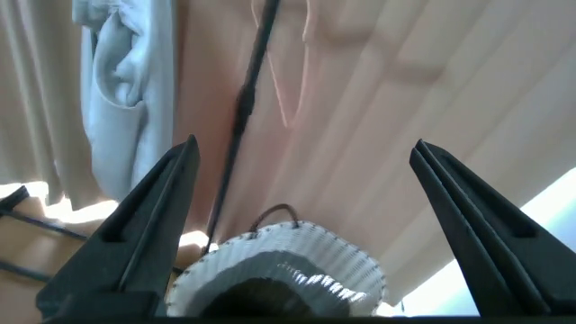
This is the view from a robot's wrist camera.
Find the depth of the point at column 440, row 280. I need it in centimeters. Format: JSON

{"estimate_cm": 98.7}

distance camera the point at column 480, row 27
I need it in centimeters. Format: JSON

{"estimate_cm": 58.8}

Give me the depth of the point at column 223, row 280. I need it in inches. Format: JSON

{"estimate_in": 31.9}

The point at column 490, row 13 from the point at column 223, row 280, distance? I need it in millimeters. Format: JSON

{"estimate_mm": 874}

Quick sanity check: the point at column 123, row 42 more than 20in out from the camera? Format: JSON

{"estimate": false}

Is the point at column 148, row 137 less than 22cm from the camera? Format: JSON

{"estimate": false}

